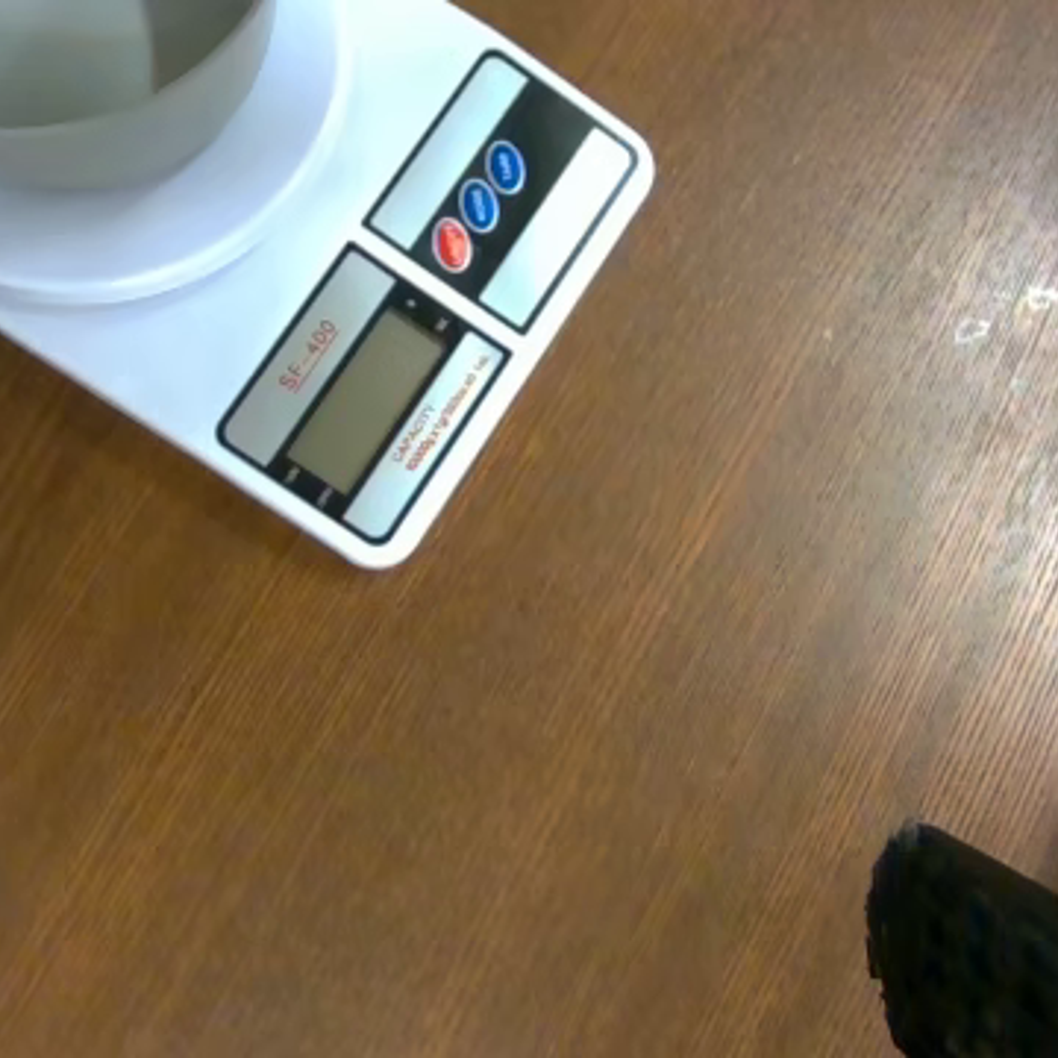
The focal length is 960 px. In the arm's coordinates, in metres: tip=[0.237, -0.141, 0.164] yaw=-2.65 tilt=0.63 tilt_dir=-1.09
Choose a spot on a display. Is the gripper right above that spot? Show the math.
Display: at (392, 365)
Spot straight below the gripper: (431, 758)
Offset right in the picture ≈ -0.013 m
Offset up in the picture ≈ 0.108 m
Picture right, in the arm's axes = (cos(yaw), sin(yaw)) = (cos(-2.65), sin(-2.65)) = (-0.882, -0.472)
Picture up, in the arm's axes = (-sin(yaw), cos(yaw)) = (0.472, -0.882)
Move = offset right * picture right + offset up * picture up = -0.013 * (-0.882, -0.472) + 0.108 * (0.472, -0.882) = (0.062, -0.089) m
New position = tip + move = (0.237, -0.141) + (0.062, -0.089) = (0.299, -0.230) m
Distance to move = sqrt(0.062^2 + (-0.089)^2) = 0.108 m
Lined up (within 0.02 m)? 0.108 >= 0.02, so no
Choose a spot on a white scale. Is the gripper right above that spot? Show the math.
White scale: at (307, 304)
Spot straight below the gripper: (431, 758)
Offset right in the picture ≈ -0.037 m
Offset up in the picture ≈ 0.124 m
Picture right, in the arm's axes = (cos(yaw), sin(yaw)) = (cos(-2.65), sin(-2.65)) = (-0.882, -0.472)
Picture up, in the arm's axes = (-sin(yaw), cos(yaw)) = (0.472, -0.882)
Move = offset right * picture right + offset up * picture up = -0.037 * (-0.882, -0.472) + 0.124 * (0.472, -0.882) = (0.091, -0.092) m
New position = tip + move = (0.237, -0.141) + (0.091, -0.092) = (0.328, -0.233) m
Distance to move = sqrt(0.091^2 + (-0.092)^2) = 0.129 m
Lined up (within 0.02 m)? 0.129 >= 0.02, so no
